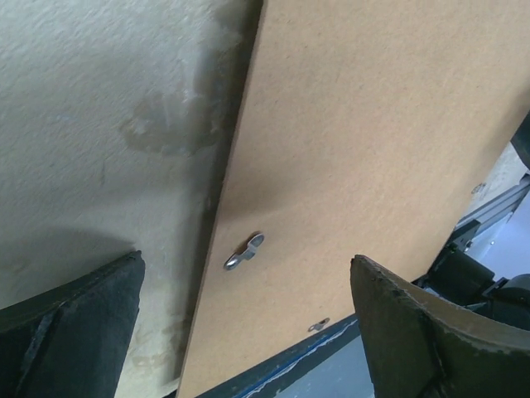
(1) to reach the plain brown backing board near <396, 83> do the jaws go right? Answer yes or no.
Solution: yes
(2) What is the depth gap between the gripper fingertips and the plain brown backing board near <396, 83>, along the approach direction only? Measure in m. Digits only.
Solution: 0.071
